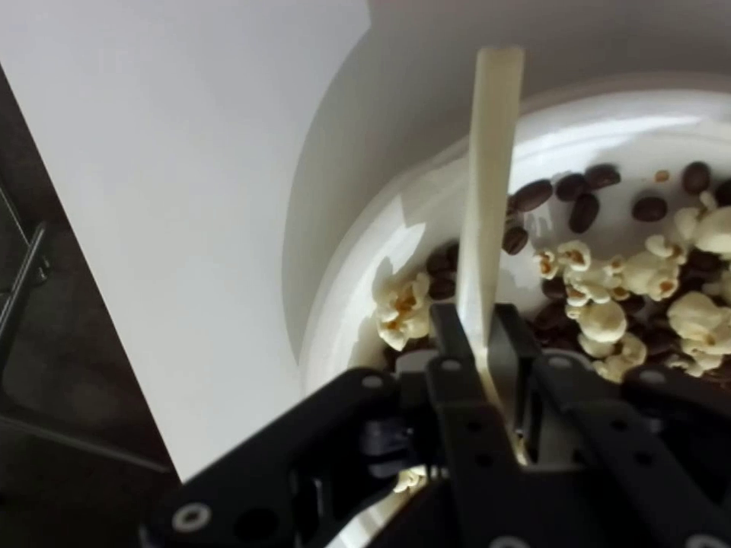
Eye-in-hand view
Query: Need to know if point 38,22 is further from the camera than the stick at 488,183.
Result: yes
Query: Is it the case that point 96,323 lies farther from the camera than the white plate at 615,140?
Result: yes
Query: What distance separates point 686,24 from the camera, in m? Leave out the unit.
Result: 0.171
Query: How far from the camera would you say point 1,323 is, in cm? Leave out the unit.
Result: 100.0
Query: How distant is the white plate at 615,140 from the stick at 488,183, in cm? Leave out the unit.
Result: 5.1
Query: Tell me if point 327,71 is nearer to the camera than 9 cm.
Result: no
